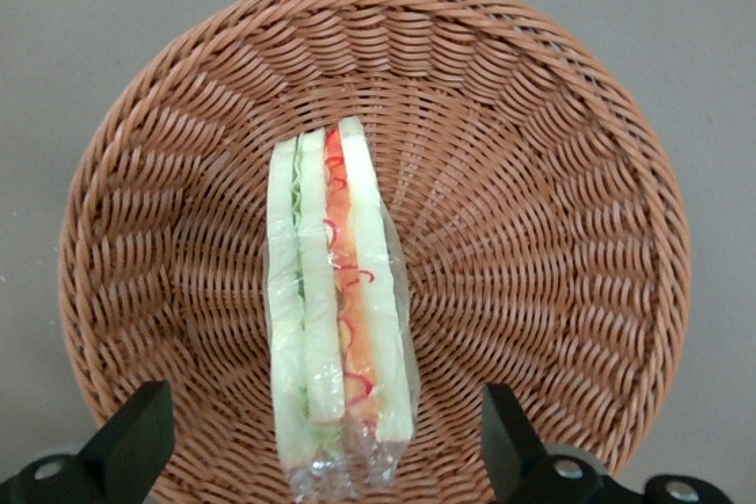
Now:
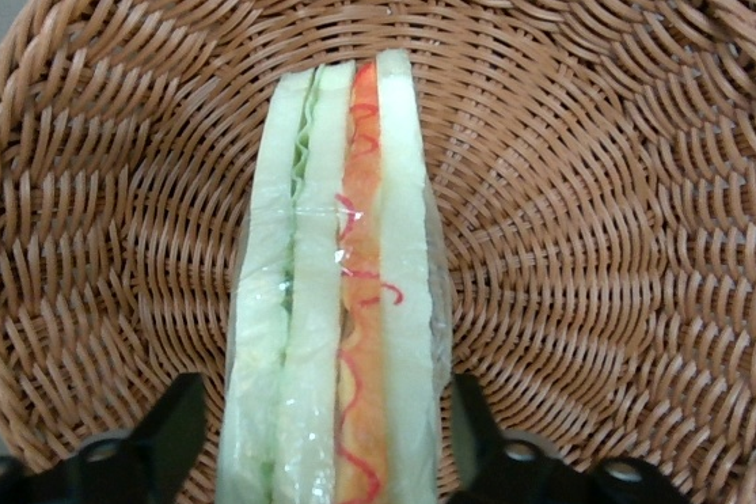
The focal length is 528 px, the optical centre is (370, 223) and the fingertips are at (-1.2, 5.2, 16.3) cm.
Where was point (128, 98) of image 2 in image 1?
[168, 175]
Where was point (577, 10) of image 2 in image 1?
[471, 73]
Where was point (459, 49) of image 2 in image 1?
[396, 109]
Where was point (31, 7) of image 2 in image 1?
[106, 124]
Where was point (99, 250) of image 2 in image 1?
[155, 289]
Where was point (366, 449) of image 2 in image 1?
[361, 368]
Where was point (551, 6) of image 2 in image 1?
[454, 72]
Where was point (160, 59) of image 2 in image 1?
[188, 144]
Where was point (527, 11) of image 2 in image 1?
[439, 77]
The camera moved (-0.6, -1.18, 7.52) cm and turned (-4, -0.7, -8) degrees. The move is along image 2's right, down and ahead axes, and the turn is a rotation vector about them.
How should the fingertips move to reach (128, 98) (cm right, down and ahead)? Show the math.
In image 1: (168, 175)
Lens distortion: small
With the camera's turn undone = (168, 175) rotated by (4, 0.7, 8) degrees = (184, 110)
Parallax in x = 184 - 128 = 56 px
Pixels from centre = 184 - 370 = -186 px
Depth = (focal length * move right - pixels from centre * move ahead) / parallax = (528 * (-0.6) - (-186) * 7.52) / 56 = (-316.8 - (-1398.72)) / 56 = 1081.92 / 56 = 19.3 cm
Right of the camera = (x - centre x) * depth / focal length = (128 - 370) * 19.3 / 528 = -8.8 cm
Down from the camera = (y - centre y) * depth / focal length = (98 - 223) * 19.3 / 528 = -4.6 cm
From the fingertips = (right, down, depth) - fingertips = (-8.8, -4.6, 19.3) - (-1.2, 5.2, 16.3) = (-7.6, -9.8, 3.0) cm
Would closing now pinch that exact spot? no
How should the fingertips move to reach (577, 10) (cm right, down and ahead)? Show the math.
In image 1: (471, 73)
Lens distortion: small
With the camera's turn undone = (471, 73) rotated by (4, 0.7, 8) degrees = (503, 48)
Parallax in x = 503 - 577 = -74 px
Pixels from centre = 503 - 370 = 133 px
Depth = (focal length * move right - pixels from centre * move ahead) / parallax = (528 * (-0.6) - 133 * 7.52) / (-74) = (-316.8 - 1000.16) / (-74) = -1316.96 / (-74) = 17.8 cm
Right of the camera = (x - centre x) * depth / focal length = (577 - 370) * 17.8 / 528 = 7.0 cm
Down from the camera = (y - centre y) * depth / focal length = (10 - 223) * 17.8 / 528 = -7.2 cm
From the fingertips = (right, down, depth) - fingertips = (7.0, -7.2, 17.8) - (-1.2, 5.2, 16.3) = (8.2, -12.4, 1.5) cm
Would closing now pinch that exact spot? no
